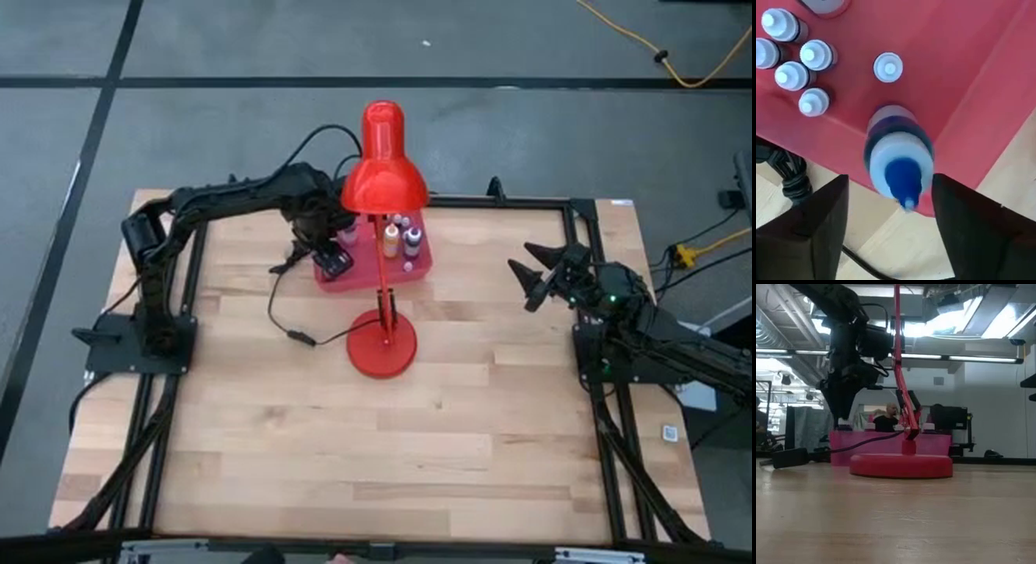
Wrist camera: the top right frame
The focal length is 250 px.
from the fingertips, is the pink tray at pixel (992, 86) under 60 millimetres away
Nope.

